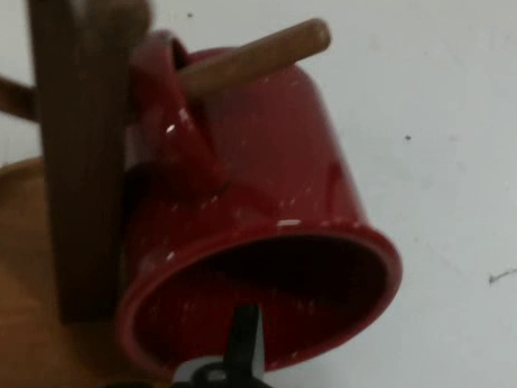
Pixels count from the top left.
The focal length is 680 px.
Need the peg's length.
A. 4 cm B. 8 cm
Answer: A.
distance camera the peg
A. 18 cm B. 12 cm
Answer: A.
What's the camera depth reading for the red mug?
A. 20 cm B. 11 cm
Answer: A.
